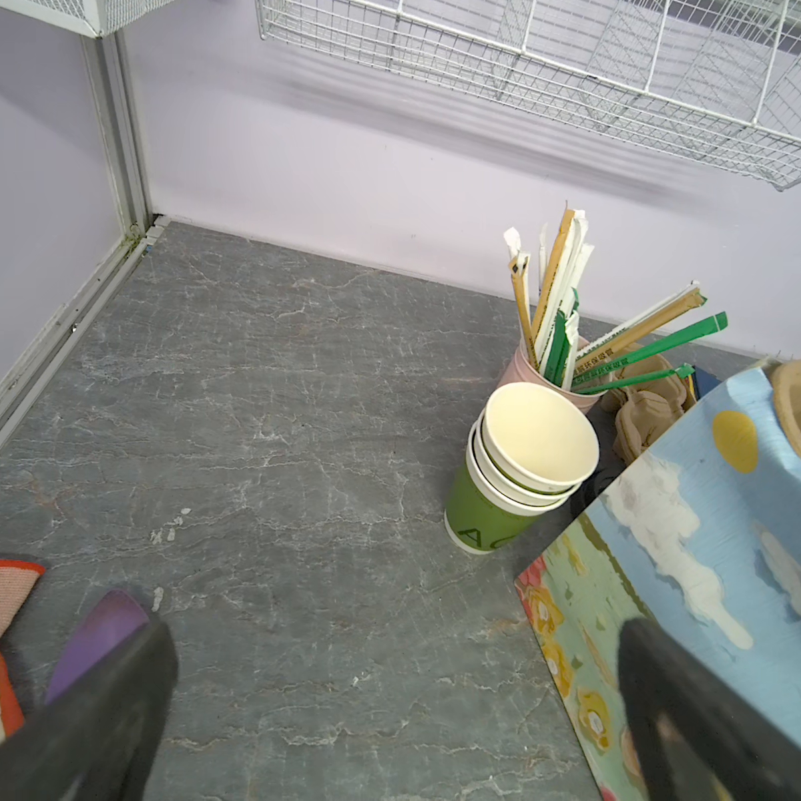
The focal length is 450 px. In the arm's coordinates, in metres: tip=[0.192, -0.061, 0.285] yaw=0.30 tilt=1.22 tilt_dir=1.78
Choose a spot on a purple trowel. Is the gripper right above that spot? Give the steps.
Purple trowel: pixel (117, 615)
Spot straight below the gripper: (284, 781)
Offset right in the image ~ -0.129 m
Offset up in the image ~ 0.084 m
Image right, in the arm's axes = (cos(yaw), sin(yaw)) = (cos(0.30), sin(0.30)) = (0.955, 0.296)
Image up, in the arm's axes = (-sin(yaw), cos(yaw)) = (-0.296, 0.955)
Move = offset right * image right + offset up * image up = -0.129 * (0.955, 0.296) + 0.084 * (-0.296, 0.955) = (-0.148, 0.042) m
Goal = tip + move = (0.192, -0.061) + (-0.148, 0.042) = (0.044, -0.019) m
Distance to move = sqrt((-0.148)**2 + 0.042**2) = 0.154 m
Lined up (within 0.02 m)? 0.154 >= 0.02, so no
